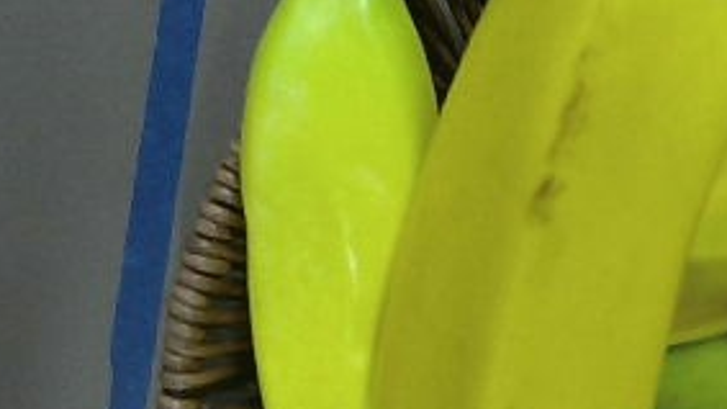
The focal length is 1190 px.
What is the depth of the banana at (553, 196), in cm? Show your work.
True span ≈ 4.3 cm
Opposite edges: (419, 171), (694, 223)
Span in the image = sqrt((694 - 419)^2 + (223 - 171)^2) = 280 px
Depth = focal length * true span / span in the image = 1190 * 4.3 / 280 = 18.3 cm
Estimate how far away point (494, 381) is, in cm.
16.9
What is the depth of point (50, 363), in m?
0.268
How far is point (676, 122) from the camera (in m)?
0.169
